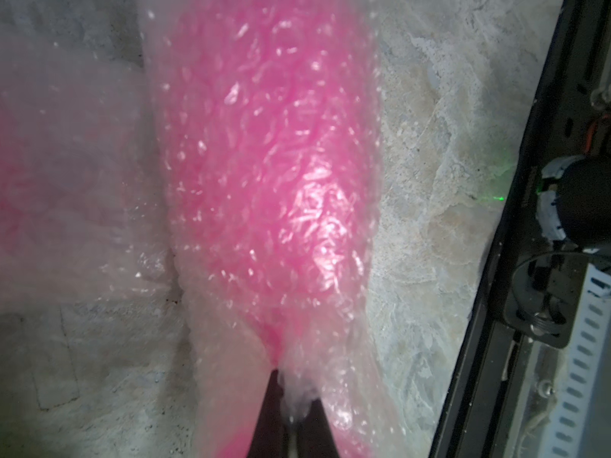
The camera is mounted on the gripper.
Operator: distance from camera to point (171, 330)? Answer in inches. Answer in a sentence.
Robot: Point (171, 330) appears at a camera distance of 5.5in.
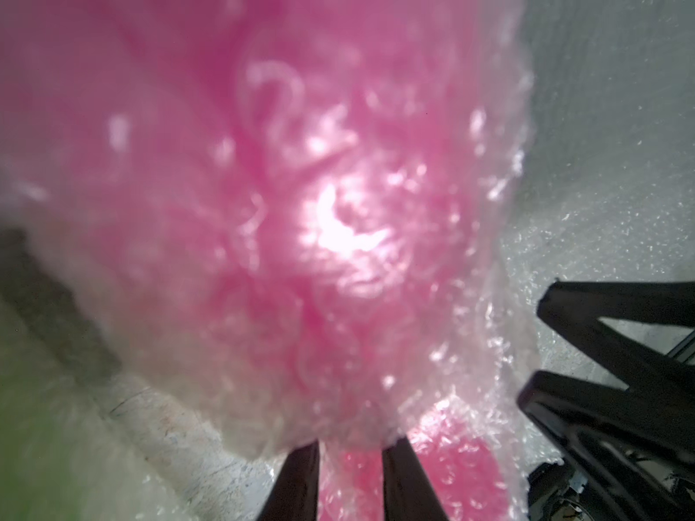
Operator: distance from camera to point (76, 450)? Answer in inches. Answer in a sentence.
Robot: Point (76, 450) appears at a camera distance of 4.2in.
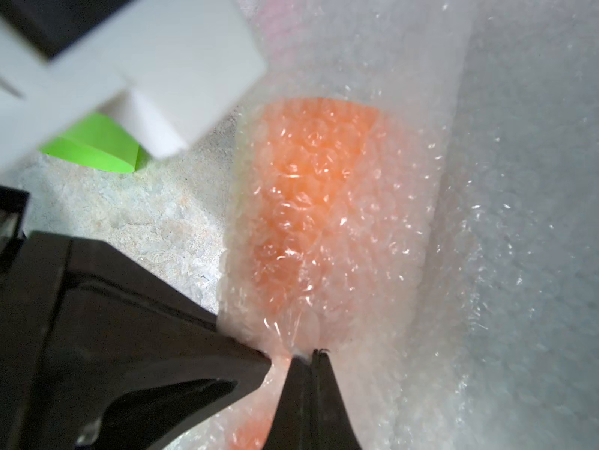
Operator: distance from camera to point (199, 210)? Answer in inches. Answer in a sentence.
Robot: Point (199, 210) appears at a camera distance of 8.6in.
